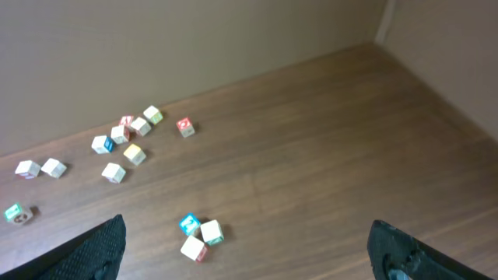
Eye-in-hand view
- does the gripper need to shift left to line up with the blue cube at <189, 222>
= yes
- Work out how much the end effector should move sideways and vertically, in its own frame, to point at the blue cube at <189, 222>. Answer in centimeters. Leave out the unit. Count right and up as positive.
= [-10.3, -25.0]
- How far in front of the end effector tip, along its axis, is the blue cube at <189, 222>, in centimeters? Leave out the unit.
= 27.4
